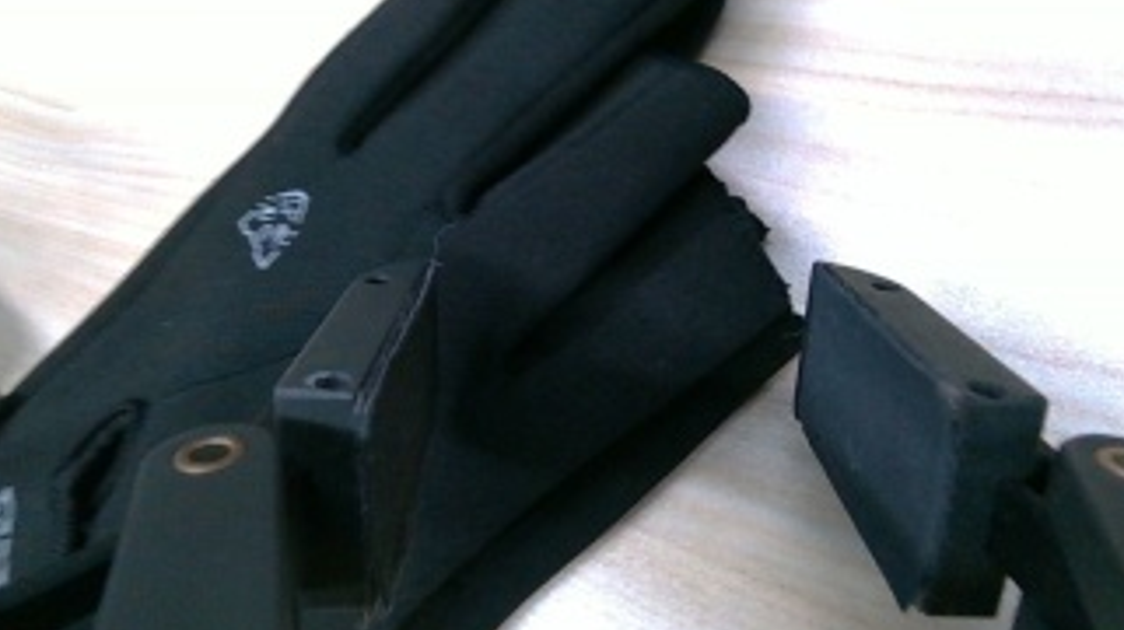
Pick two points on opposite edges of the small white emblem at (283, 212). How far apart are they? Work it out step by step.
True size ~ 1.4 cm
Opposite edges: (250, 246), (302, 194)
Size in the image = sqrt((302 - 250)**2 + (246 - 194)**2) = 74 px
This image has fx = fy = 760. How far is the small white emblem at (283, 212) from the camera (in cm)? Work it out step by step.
Distance from the camera = focal length * true size / size in the image = 760 * 1.4 / 74 = 14.4 cm
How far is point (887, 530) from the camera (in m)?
0.078
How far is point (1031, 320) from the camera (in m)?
0.111
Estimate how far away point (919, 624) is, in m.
0.104
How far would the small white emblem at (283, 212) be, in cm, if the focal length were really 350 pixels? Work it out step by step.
Distance from the camera = focal length * true size / size in the image = 350 * 1.4 / 74 = 6.6 cm
